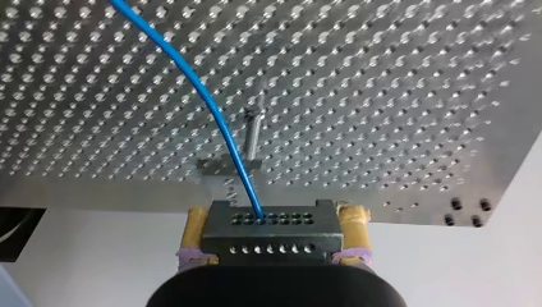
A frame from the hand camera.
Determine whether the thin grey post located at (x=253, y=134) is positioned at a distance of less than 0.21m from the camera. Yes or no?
no
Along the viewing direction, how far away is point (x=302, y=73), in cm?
31.8cm
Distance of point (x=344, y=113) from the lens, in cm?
34.5cm
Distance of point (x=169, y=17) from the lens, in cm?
29.0cm
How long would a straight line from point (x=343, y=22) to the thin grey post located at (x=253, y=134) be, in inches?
4.8in
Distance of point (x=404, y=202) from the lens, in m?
0.427m
